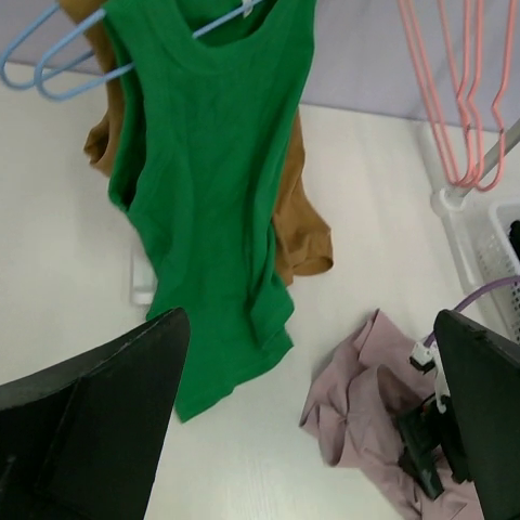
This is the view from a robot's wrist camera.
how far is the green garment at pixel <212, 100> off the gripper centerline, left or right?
9.8 centimetres to the left.
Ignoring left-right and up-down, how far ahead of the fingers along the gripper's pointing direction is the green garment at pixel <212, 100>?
Approx. 27.8 centimetres.
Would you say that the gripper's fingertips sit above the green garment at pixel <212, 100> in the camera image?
No.
